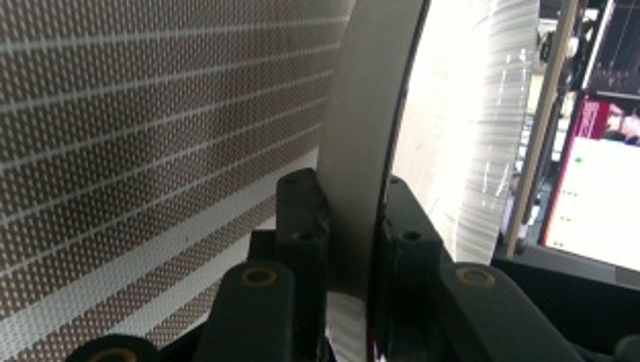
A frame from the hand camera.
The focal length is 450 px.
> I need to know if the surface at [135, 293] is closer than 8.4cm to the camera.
no
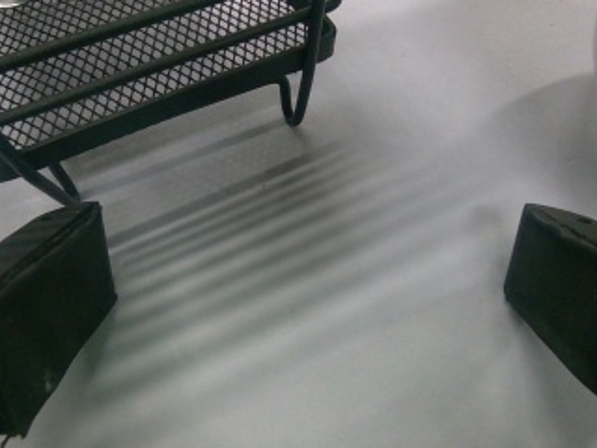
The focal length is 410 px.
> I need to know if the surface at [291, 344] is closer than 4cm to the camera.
no
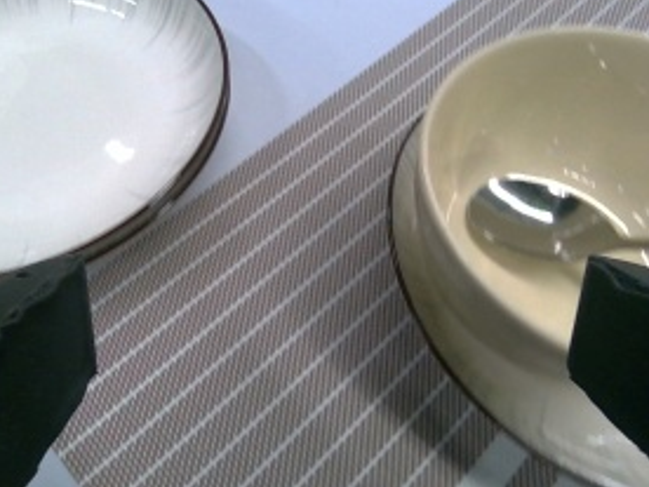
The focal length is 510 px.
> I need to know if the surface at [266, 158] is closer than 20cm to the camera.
no
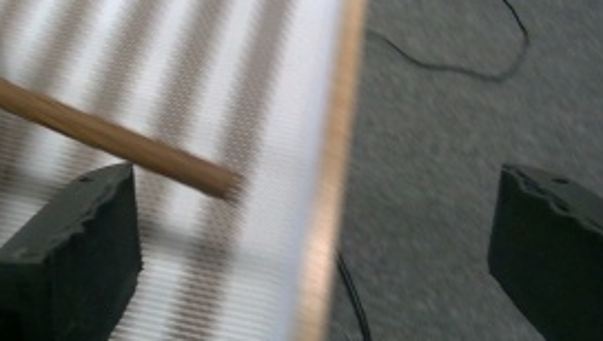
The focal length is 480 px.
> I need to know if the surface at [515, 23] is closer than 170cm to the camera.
yes
